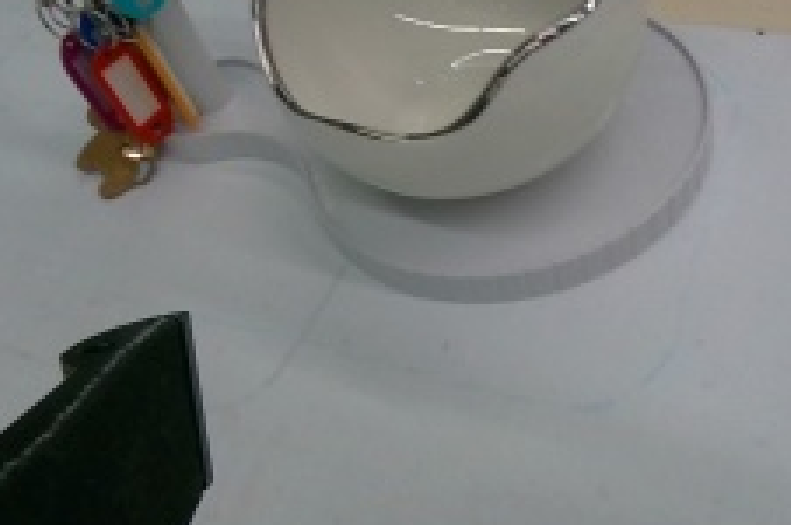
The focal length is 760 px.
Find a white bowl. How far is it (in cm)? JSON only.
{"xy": [449, 1], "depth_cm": 30.1}
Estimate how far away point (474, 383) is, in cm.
25.8
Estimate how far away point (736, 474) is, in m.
0.224
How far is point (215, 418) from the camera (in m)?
0.268
